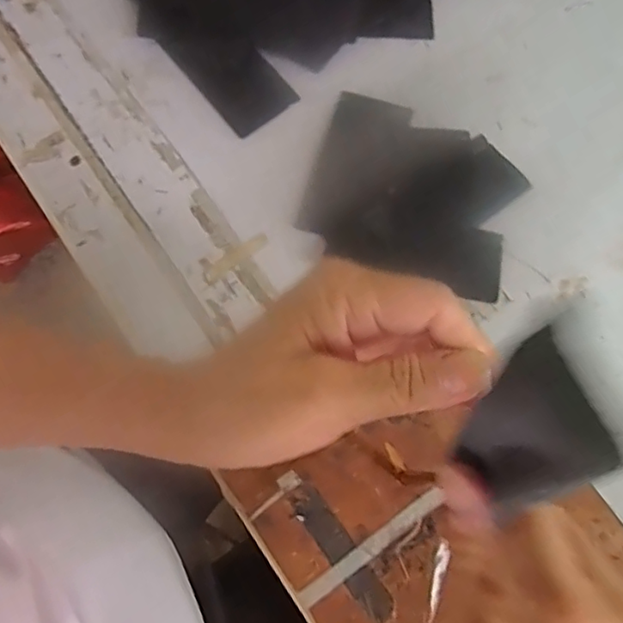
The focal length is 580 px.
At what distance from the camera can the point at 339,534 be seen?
0.346 m

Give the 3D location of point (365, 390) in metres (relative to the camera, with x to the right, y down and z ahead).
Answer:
(0.017, 0.024, 0.182)

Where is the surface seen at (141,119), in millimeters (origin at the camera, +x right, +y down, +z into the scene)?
(-124, -140, 416)

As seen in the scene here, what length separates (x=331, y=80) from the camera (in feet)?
1.389

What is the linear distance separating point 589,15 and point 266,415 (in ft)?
1.454

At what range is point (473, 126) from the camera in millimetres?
419

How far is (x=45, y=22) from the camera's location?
43.8 centimetres

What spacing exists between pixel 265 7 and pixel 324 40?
4.9 cm

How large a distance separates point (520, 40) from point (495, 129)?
8.5 centimetres

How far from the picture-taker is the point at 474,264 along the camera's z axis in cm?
38.4

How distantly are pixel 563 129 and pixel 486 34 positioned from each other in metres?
0.097

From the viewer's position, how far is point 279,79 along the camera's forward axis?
0.421m

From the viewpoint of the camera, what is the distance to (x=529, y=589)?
16.1 cm

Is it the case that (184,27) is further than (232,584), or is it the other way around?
(232,584)

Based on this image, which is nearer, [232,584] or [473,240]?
[473,240]

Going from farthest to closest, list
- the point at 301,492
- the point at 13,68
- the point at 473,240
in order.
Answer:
1. the point at 13,68
2. the point at 473,240
3. the point at 301,492

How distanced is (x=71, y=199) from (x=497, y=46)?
339 millimetres

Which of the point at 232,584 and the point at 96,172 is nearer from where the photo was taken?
the point at 96,172

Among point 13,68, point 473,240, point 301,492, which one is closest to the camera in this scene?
point 301,492

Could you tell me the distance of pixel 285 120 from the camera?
420mm

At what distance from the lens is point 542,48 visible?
441 mm

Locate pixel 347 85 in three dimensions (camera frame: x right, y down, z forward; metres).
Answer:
(0.027, -0.169, 0.425)

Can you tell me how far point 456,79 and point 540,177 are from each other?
0.100 metres
